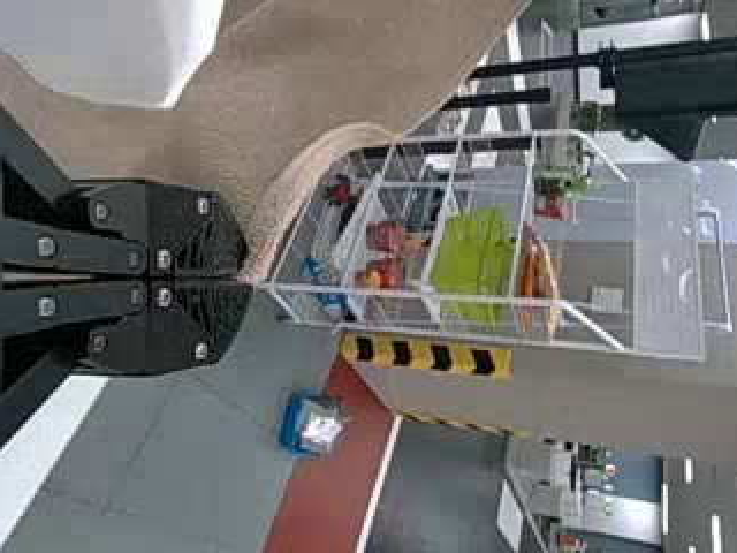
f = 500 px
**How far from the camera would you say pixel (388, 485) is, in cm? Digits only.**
298

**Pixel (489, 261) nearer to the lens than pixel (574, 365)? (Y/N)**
Y.

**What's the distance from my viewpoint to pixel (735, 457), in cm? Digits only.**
205

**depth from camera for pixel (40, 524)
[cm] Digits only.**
124

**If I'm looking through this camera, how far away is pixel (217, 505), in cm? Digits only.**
173

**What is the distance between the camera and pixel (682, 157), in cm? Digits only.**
190

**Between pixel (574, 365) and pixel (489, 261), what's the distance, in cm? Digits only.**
72

